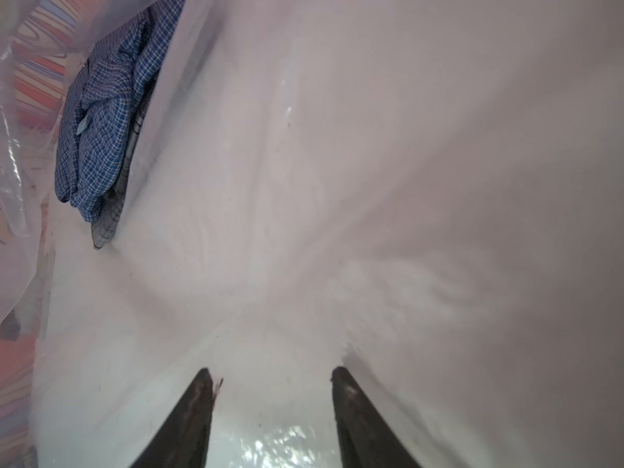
How far forward is the shirt near (99,121), measured from the fingertips along where the gripper points (inches)?
Answer:
10.5 inches
Would lining up on the shirt near (99,121) mean heading right? Write 1 for yes and 0 for no.
Answer:
0
